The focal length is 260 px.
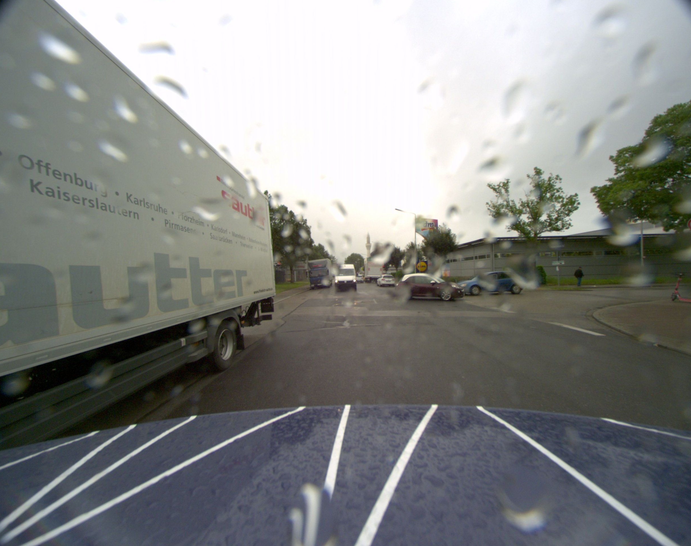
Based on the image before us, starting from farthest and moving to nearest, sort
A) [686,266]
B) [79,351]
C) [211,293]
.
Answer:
1. [686,266]
2. [211,293]
3. [79,351]

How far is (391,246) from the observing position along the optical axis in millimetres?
52234

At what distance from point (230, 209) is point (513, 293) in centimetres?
1675

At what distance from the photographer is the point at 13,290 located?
1673 mm

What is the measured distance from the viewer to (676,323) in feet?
24.2

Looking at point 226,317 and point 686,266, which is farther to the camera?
point 686,266

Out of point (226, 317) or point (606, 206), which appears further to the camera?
point (606, 206)

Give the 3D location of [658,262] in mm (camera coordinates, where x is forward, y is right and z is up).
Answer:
(28033, 34529, 1176)

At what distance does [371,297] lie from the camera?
17.5 meters

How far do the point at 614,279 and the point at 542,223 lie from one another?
38.9 feet

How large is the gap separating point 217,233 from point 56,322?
2641mm

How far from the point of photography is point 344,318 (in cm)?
995

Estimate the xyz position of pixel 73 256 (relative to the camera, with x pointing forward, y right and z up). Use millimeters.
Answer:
(2050, -2139, 130)

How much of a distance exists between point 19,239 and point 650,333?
11.2 meters

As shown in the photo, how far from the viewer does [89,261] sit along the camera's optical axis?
7.10 feet

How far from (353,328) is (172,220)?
5.90 meters

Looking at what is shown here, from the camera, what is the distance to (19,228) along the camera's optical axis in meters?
1.73

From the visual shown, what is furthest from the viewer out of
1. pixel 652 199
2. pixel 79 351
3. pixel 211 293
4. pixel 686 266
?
pixel 686 266

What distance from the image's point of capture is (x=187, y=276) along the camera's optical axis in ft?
11.2

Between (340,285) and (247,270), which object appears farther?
(340,285)

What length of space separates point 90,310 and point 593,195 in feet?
60.5

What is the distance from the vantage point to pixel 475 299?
46.7ft

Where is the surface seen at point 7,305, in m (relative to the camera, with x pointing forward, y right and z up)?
(1.63, -2.12, -0.20)
